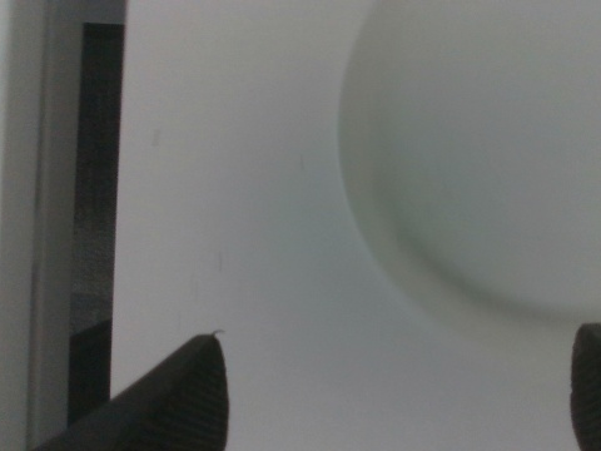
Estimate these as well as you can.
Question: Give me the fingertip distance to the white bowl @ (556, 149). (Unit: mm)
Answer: 158mm.

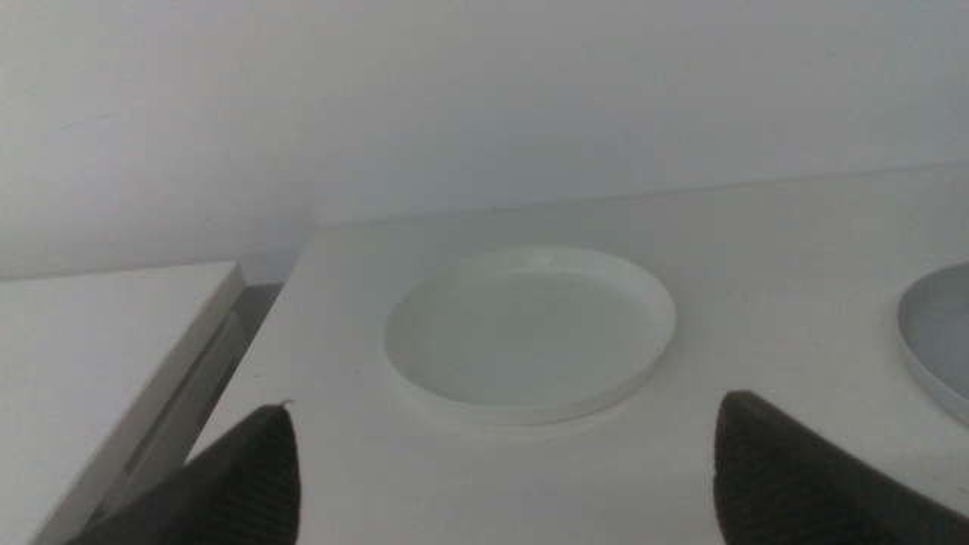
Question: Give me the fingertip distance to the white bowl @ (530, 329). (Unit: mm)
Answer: 334mm.

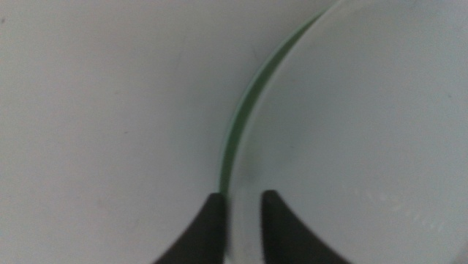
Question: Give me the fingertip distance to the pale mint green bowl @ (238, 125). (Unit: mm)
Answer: 54mm.

